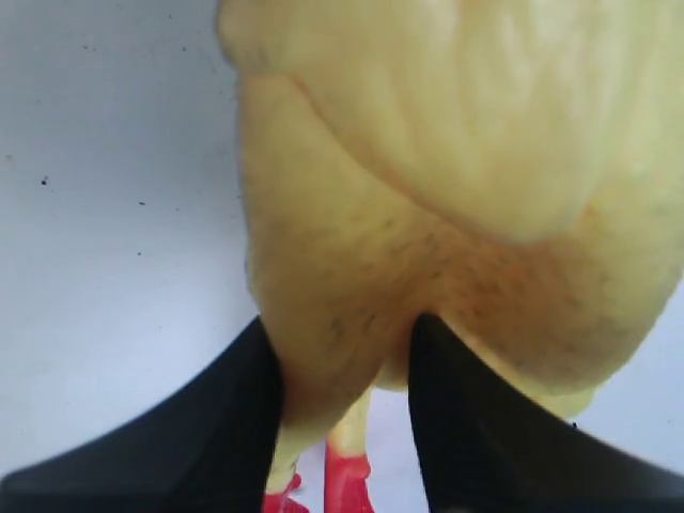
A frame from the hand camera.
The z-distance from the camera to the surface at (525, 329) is 11.7 centimeters.
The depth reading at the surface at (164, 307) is 16.6 centimeters.
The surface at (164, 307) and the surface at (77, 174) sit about 4.7 centimeters from each other.
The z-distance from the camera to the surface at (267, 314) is 10.6 centimeters.
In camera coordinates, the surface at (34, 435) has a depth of 19.3 centimeters.
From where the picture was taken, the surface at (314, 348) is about 10.6 centimeters away.
